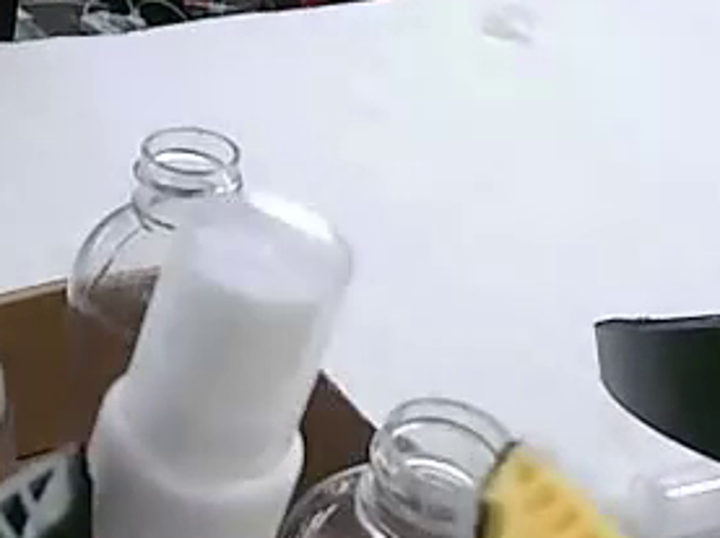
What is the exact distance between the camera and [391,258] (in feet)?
1.348

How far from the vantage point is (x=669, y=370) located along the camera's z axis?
18.8 cm

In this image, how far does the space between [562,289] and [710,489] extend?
98 mm

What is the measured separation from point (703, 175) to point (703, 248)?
0.199ft

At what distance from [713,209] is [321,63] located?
180 millimetres

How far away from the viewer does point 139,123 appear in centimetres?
46.7

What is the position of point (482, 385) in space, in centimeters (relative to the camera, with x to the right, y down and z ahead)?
(3.6, 3.5, 36.1)

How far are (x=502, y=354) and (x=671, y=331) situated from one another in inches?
7.38

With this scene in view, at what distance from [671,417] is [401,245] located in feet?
0.770

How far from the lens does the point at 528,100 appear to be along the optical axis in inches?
21.06

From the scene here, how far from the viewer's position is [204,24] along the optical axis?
0.561 metres

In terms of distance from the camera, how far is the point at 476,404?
35.2 cm

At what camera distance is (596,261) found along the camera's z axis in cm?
42.8

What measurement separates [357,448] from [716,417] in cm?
9.5

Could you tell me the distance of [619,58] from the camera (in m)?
0.589

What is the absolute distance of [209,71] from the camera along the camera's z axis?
0.518 meters

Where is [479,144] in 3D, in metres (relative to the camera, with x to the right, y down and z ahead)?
(0.048, -0.051, 0.491)

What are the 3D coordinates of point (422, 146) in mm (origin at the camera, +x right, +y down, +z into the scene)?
(25, -49, 482)
